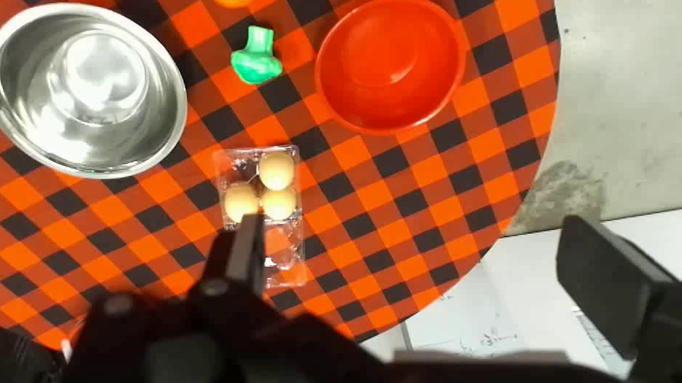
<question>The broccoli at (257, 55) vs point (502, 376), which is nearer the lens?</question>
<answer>point (502, 376)</answer>
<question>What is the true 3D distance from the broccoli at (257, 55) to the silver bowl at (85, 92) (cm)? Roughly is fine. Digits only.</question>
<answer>20</answer>
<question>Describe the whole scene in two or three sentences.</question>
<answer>A round surface covered in an orange and black checkered cloth holds a shiny metal bowl, a red bowl, a small green toy and a clear plastic carton with egg-like objects in it. Dark gripper parts reach in from the bottom and right edges. Beyond the cloth, a grey surface and some white areas can be seen.</answer>
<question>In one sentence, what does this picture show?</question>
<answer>It shows a view from above of a checkered cloth with two bowls, a green toy and a clear carton of egg-like objects, with dark gripper parts in the foreground.</answer>
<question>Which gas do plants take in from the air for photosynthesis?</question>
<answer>Carbon dioxide</answer>
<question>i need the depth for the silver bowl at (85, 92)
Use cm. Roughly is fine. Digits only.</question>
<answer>58</answer>
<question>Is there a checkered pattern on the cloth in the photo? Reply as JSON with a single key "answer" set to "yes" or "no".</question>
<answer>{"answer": "yes"}</answer>
